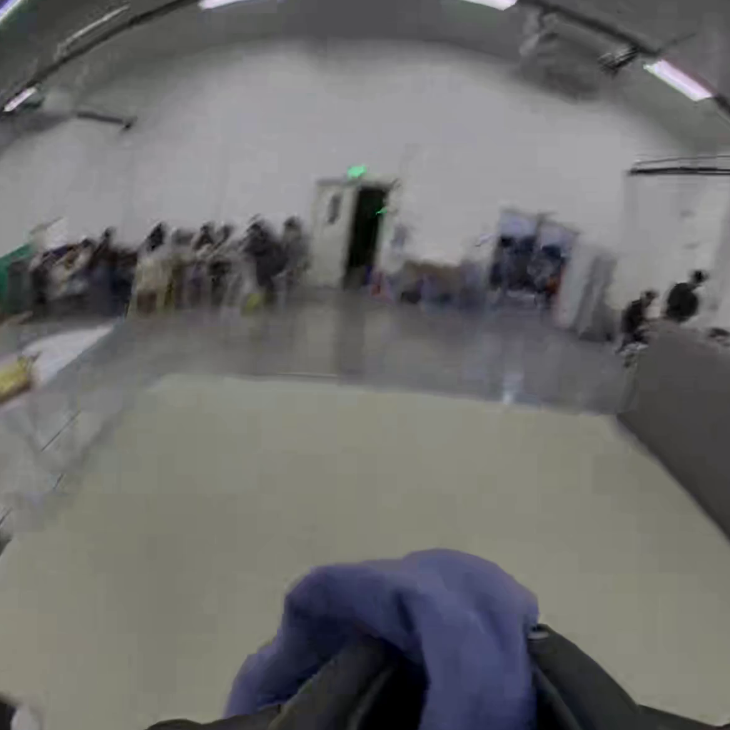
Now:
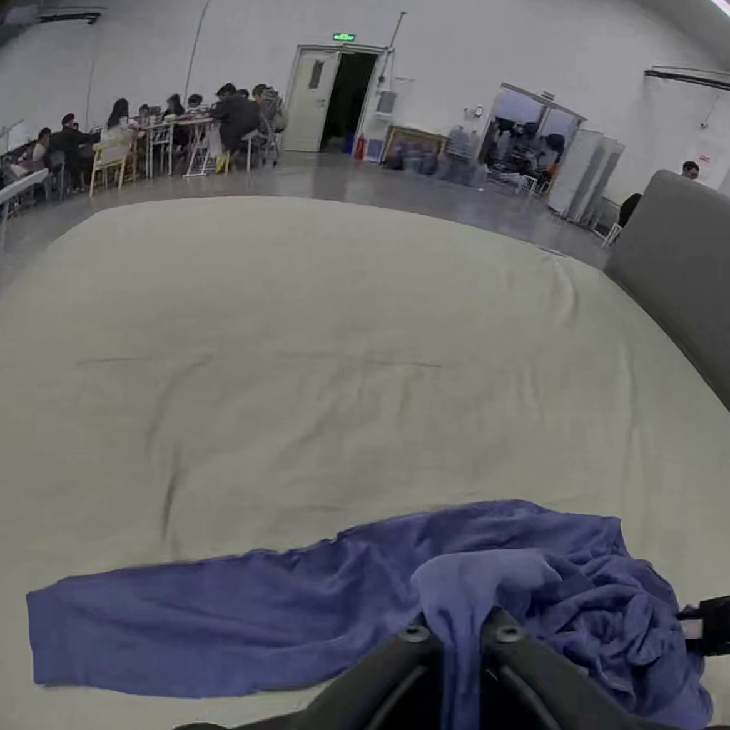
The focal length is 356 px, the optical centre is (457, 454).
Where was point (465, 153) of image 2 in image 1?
[475, 281]
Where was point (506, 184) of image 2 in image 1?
[514, 303]
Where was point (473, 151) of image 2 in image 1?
[482, 278]
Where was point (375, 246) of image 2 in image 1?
[432, 450]
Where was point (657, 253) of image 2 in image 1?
[661, 402]
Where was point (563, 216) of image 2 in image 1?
[570, 330]
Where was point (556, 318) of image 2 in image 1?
[582, 501]
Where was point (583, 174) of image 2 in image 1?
[585, 287]
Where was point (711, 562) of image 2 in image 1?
[707, 685]
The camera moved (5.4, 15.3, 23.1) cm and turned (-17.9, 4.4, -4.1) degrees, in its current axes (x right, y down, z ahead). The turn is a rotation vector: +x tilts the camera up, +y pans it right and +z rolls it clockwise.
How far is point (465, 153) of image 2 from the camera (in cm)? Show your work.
In image 1: (475, 281)
Lens distortion: too large to triangulate
Depth by eye: about 451.5 cm
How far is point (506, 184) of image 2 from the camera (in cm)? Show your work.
In image 1: (514, 303)
Lens distortion: too large to triangulate
Depth by eye: about 596.5 cm
